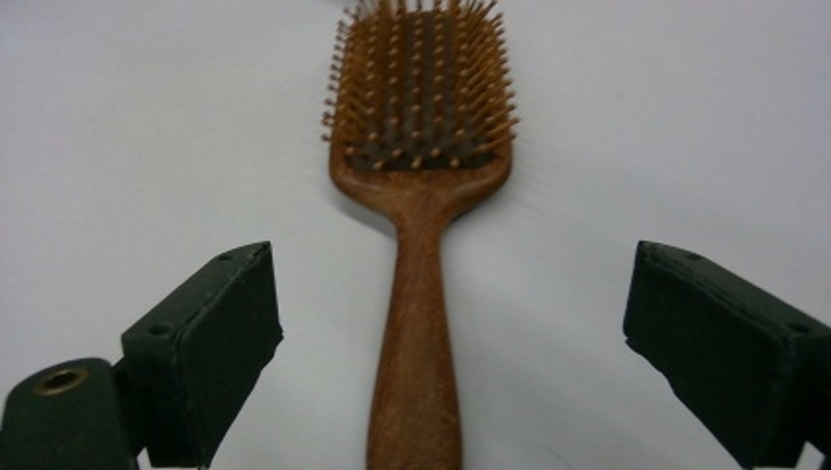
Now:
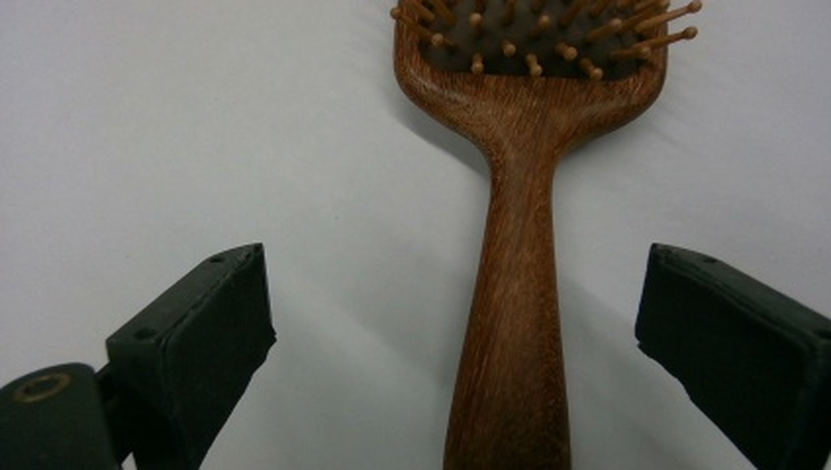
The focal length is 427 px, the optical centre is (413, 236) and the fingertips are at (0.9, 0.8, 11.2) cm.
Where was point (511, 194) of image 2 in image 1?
[409, 247]
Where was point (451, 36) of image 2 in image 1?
[363, 148]
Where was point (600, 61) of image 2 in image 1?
[463, 157]
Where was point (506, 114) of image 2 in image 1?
[404, 195]
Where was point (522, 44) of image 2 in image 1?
[410, 150]
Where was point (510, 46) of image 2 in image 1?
[397, 151]
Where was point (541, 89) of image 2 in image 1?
[427, 177]
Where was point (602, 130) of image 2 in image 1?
[473, 200]
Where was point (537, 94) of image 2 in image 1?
[425, 181]
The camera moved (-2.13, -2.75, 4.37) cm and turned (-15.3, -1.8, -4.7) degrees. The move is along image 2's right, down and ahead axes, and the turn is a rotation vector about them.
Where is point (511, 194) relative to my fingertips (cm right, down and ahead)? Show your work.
Same point in image 1: (409, 247)
Lens distortion: small
With the camera's turn undone = (409, 247) rotated by (15.3, 1.8, 4.7) degrees = (426, 131)
Disparity in x = 426 - 511 = -85 px
Pixels from centre = 426 - 413 = 13 px
Depth = (focal length × move right - pixels from centre × move ahead) / disparity = (427 × (-2.13) - 13 × 4.37) / (-85) = (-909.51 - 56.81) / (-85) = -966.32 / (-85) = 11.4 cm
Right of the camera = (x - centre x) × depth / focal length = (511 - 413) × 11.4 / 427 = 2.6 cm
Down from the camera = (y - centre y) × depth / focal length = (194 - 236) × 11.4 / 427 = -1.1 cm
Offset = (right, down, depth) - fingertips = (2.6, -1.1, 11.4) - (0.9, 0.8, 11.2) = (1.7, -1.9, 0.2) cm
Between the fingers? no
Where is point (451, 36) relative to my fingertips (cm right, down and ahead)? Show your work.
Same point in image 1: (363, 148)
Lens distortion: small
With the camera's turn undone = (363, 148) rotated by (15.3, 1.8, 4.7) degrees = (385, 16)
Disparity in x = 385 - 451 = -66 px
Pixels from centre = 385 - 413 = -28 px
Depth = (focal length × move right - pixels from centre × move ahead) / disparity = (427 × (-2.13) - (-28) × 4.37) / (-66) = (-909.51 - (-122.36)) / (-66) = -787.15 / (-66) = 11.9 cm
Right of the camera = (x - centre x) × depth / focal length = (451 - 413) × 11.9 / 427 = 1.1 cm
Down from the camera = (y - centre y) × depth / focal length = (36 - 236) × 11.9 / 427 = -5.6 cm
Offset = (right, down, depth) - fingertips = (1.1, -5.6, 11.9) - (0.9, 0.8, 11.2) = (0.2, -6.4, 0.7) cm
Between the fingers? no
